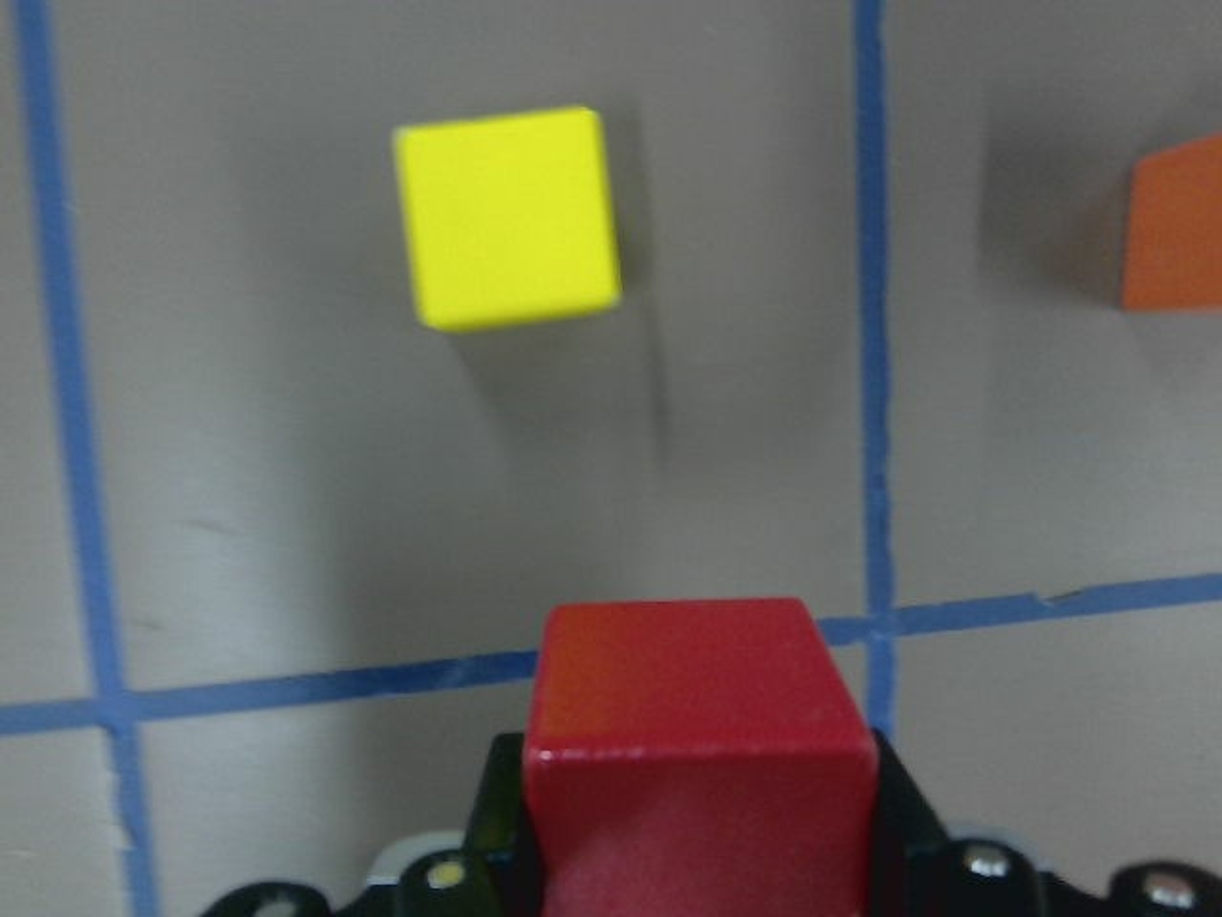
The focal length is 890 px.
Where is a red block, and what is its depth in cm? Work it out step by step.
Location: (701, 765)
Opposite edges: (526, 758), (875, 758)
Span in pixels = 875 - 526 = 349 px
Real span ≈ 5.0 cm
Depth = focal length · real span / span in pixels = 890 · 5.0 / 349 = 12.8 cm
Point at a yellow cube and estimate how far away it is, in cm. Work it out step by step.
Location: (506, 195)
Opposite edges: (495, 117), (521, 322)
Span in pixels = √((521 - 495)² + (322 - 117)²) = 207 px
Real span ≈ 5.0 cm
Depth = focal length · real span / span in pixels = 890 · 5.0 / 207 = 21.5 cm
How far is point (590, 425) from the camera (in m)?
0.277
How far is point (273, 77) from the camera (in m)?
0.257
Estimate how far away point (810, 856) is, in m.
0.128
